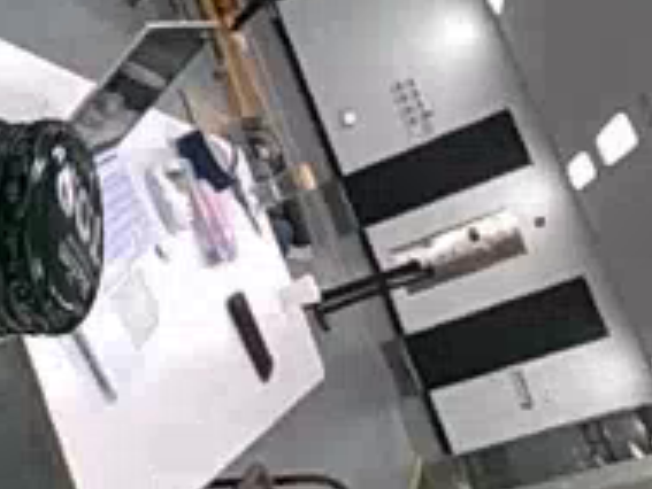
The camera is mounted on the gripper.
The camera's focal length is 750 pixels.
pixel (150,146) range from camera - 1.2 m.
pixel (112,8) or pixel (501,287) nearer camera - Pixel (112,8).
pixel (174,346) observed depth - 1.0 m.
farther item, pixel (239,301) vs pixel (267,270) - Pixel (267,270).
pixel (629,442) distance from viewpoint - 8.2 m.
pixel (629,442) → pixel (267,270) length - 7.5 m.
